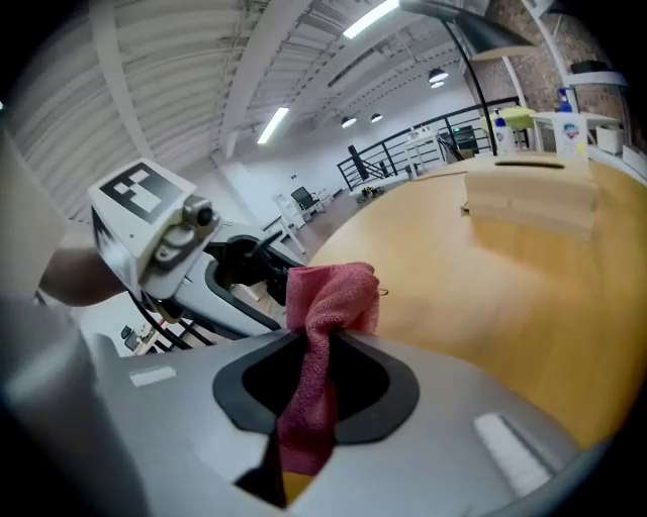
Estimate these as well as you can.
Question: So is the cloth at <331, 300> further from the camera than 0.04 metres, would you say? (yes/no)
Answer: Yes.

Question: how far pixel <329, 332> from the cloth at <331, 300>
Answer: Roughly 0.02 metres.

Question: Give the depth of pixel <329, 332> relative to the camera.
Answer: Roughly 0.08 metres.

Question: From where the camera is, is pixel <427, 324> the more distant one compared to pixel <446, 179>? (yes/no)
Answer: No.

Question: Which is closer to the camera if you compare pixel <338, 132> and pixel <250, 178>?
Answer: Pixel <250, 178>.

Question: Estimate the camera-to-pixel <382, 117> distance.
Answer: Roughly 3.80 metres.

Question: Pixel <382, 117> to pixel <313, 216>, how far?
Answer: Roughly 4.09 metres.

